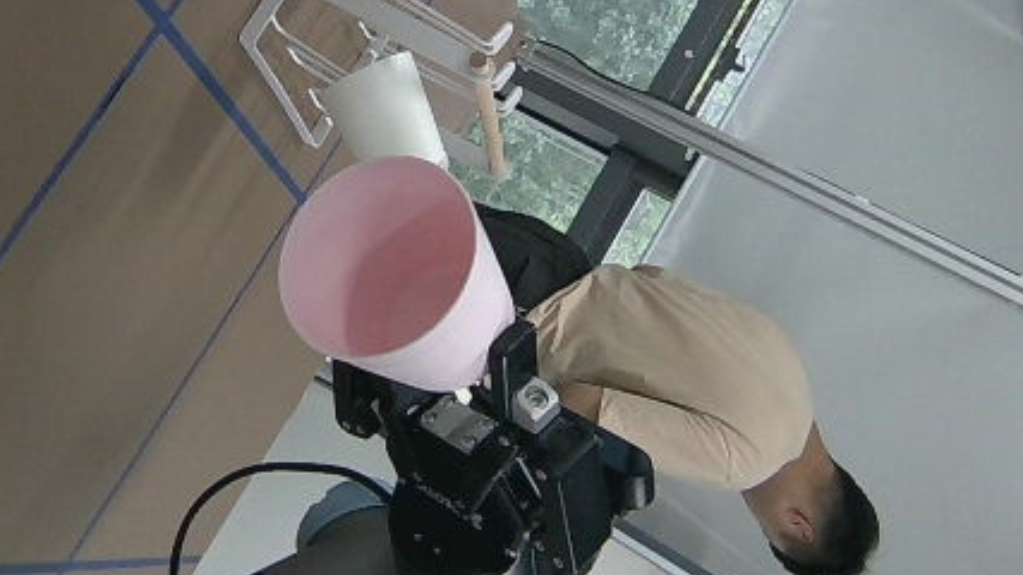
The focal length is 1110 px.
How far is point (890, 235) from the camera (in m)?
1.374
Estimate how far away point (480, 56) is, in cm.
77.5
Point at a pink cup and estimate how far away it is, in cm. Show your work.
Location: (391, 288)
Edge pixels: (295, 217), (507, 323)
Span in pixels = √((507 - 295)² + (323 - 217)²) = 237 px
True span ≈ 9.6 cm
Depth = focal length × true span / span in pixels = 1110 × 9.6 / 237 = 45.0 cm
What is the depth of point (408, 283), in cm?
45.3
